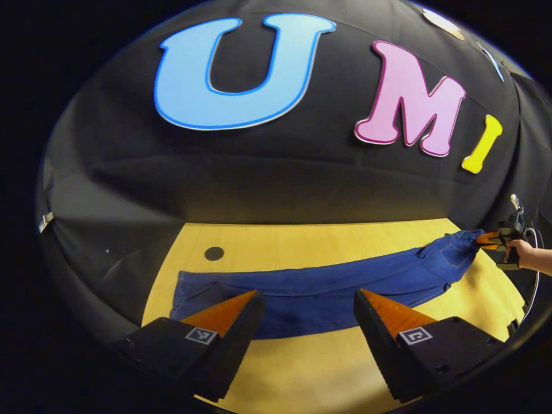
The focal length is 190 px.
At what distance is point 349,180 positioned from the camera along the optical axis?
41.8cm

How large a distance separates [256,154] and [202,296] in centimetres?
34.1

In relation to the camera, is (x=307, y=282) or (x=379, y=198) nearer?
(x=307, y=282)

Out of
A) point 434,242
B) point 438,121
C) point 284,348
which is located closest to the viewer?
point 284,348

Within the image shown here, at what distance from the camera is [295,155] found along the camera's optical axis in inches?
14.23

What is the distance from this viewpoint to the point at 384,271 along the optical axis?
0.376 meters

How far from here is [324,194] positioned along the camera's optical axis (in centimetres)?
45.3

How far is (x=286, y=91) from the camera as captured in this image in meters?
0.259

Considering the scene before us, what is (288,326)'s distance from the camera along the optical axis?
10.65 inches

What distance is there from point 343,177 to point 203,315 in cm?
40.9

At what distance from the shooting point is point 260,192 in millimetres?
442

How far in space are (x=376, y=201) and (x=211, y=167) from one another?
1.466 feet

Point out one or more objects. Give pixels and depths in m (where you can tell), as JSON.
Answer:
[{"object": "waist", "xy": [462, 244], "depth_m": 0.402}, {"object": "jeans", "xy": [321, 287], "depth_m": 0.352}, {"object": "pale wooden table", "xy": [310, 368]}, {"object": "cuffs", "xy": [186, 293], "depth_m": 0.322}]

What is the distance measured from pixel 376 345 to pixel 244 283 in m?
0.339

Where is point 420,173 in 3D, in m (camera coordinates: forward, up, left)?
(0.405, 0.113, -0.401)

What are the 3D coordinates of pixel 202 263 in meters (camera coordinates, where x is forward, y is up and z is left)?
(0.425, -0.155, 0.191)

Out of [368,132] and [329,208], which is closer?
[368,132]

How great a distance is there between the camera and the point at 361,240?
0.509 meters
